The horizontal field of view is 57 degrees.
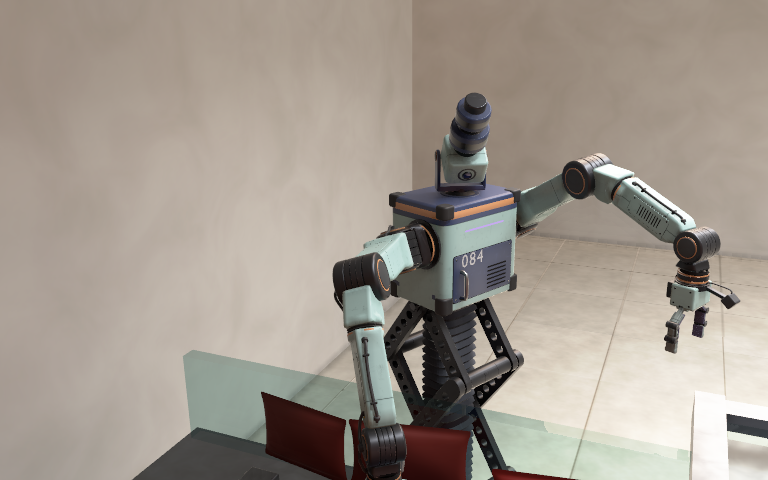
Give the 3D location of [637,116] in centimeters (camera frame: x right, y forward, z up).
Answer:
(199.1, 559.6, 97.0)

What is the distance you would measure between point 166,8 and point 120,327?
1107 mm

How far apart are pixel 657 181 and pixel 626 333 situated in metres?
1.88

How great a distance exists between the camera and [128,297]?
2.44 metres

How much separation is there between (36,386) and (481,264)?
1.37 metres

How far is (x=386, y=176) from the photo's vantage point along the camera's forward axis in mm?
4404

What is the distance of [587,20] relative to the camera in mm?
5548

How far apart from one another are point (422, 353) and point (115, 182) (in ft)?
7.23

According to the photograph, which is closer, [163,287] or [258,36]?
[163,287]

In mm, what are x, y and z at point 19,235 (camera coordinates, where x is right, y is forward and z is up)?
(-1030, 2013, 13)

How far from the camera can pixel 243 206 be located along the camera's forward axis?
3017 mm

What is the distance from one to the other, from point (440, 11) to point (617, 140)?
1.81m

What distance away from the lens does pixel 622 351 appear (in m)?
4.04

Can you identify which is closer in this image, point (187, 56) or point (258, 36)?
point (187, 56)

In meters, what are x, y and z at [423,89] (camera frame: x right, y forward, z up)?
(0.346, 6.236, 1.317)

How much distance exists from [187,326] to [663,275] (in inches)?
146.87

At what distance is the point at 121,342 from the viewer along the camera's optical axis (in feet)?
7.98

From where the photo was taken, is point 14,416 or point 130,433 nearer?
point 14,416

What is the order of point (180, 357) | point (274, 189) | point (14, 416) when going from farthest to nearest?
point (274, 189) > point (180, 357) > point (14, 416)

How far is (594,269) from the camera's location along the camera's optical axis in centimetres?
535.7

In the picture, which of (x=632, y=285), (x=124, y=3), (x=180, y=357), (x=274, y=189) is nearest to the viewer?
(x=124, y=3)

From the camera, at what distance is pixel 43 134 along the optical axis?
2051 mm

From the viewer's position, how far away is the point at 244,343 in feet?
10.29
